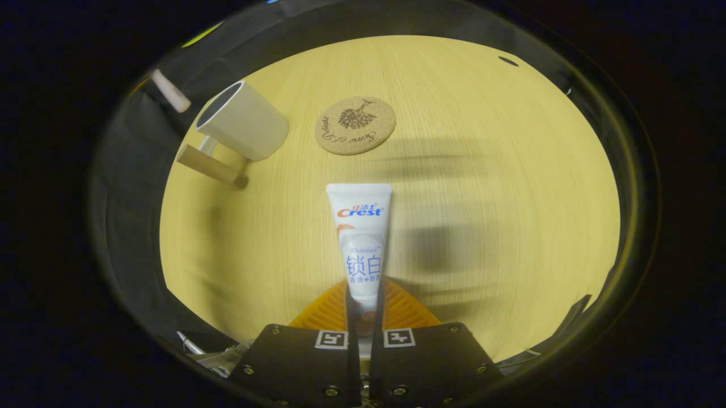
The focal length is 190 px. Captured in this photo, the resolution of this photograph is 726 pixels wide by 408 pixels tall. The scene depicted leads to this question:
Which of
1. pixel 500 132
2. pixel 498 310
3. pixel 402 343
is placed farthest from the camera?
pixel 500 132

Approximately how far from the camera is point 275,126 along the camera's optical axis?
0.195 m

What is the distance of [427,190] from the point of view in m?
0.165

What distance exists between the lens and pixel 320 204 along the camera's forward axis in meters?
0.185

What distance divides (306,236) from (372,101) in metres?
0.206

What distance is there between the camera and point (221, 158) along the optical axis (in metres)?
0.256

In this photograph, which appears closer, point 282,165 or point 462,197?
point 462,197

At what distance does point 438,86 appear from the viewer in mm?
194

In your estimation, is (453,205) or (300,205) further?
(300,205)

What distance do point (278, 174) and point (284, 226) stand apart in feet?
0.250

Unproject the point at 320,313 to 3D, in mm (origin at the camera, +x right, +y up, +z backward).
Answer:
(-26, -71, -90)

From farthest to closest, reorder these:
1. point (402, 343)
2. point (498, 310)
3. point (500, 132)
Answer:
point (500, 132) → point (498, 310) → point (402, 343)

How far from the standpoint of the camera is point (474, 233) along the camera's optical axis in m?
0.147

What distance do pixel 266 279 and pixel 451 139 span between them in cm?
28.2

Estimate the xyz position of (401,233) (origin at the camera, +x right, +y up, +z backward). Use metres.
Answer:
(0.035, -0.026, -0.161)

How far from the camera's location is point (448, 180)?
163 mm

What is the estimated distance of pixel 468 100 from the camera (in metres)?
0.180

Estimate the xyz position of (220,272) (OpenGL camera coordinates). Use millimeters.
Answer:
(-223, -113, -199)

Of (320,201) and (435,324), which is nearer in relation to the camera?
(435,324)

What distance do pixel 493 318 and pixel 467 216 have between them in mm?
131

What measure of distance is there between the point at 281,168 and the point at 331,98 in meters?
0.143

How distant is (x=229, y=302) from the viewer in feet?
0.609

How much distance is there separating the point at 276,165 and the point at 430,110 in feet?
0.700
